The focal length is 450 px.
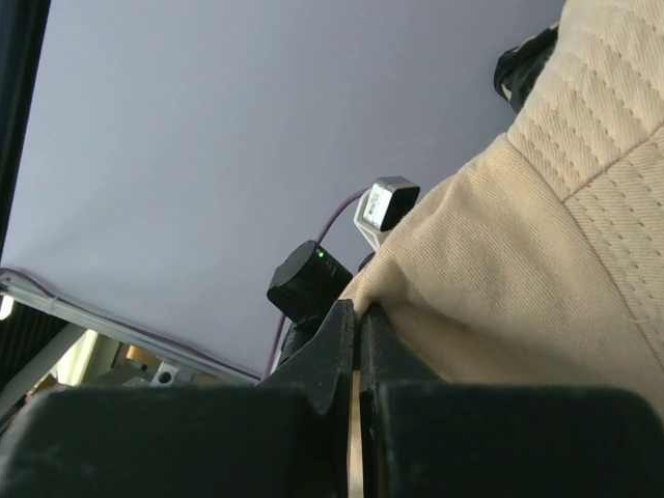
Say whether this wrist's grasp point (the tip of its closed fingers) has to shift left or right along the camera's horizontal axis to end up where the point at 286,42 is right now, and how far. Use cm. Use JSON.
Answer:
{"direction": "left", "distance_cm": 7.2}

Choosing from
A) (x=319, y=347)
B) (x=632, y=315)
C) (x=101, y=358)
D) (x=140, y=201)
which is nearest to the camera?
(x=319, y=347)

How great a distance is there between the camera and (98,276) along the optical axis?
0.86m

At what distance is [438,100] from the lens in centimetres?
67.6

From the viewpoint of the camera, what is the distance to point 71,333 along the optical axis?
4512mm

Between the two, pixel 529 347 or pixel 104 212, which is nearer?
pixel 529 347

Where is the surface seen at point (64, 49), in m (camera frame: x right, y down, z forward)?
(-0.384, -0.289, 0.678)

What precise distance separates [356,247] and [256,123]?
0.26m

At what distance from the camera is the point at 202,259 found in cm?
82.7

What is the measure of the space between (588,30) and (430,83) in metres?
0.57

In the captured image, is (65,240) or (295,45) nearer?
(295,45)

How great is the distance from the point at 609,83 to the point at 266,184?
662mm

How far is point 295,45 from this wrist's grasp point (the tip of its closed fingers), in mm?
599

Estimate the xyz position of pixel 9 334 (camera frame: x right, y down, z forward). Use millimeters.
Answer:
(-2559, 685, 3744)

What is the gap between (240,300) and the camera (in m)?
0.86

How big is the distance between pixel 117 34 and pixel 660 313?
0.75 metres

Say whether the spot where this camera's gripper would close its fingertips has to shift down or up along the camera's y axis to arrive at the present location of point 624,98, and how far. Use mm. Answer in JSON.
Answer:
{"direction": "up", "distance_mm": 62}

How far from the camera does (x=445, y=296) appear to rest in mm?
136

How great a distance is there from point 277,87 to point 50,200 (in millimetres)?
441

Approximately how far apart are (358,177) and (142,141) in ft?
1.14

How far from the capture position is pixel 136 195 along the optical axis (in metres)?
0.78

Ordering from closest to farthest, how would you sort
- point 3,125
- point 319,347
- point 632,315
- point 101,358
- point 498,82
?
point 319,347 < point 632,315 < point 498,82 < point 3,125 < point 101,358

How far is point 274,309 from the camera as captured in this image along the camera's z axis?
2.851 feet

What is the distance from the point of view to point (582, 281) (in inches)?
5.01

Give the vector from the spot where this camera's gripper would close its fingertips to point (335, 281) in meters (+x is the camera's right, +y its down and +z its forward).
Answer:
(-0.004, 0.010, 0.268)

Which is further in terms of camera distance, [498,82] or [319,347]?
[498,82]

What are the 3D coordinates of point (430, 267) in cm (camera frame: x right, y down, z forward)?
(3.0, 0.6, 13.6)
